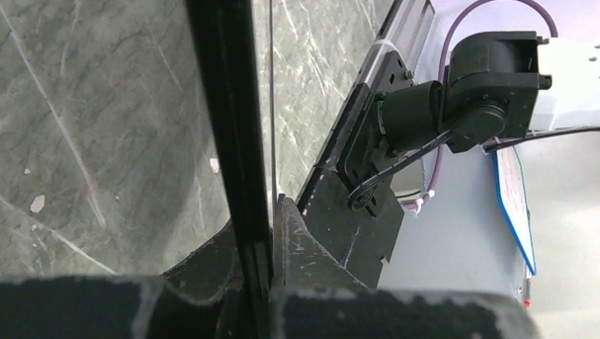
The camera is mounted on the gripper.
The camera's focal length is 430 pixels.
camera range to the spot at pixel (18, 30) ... 19.3 centimeters.
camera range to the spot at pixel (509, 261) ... 73.0 centimeters.
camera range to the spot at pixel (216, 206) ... 26.9 centimeters.
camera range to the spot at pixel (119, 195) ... 22.0 centimeters.
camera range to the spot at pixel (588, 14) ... 57.1 centimeters.
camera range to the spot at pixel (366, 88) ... 42.8 centimeters.
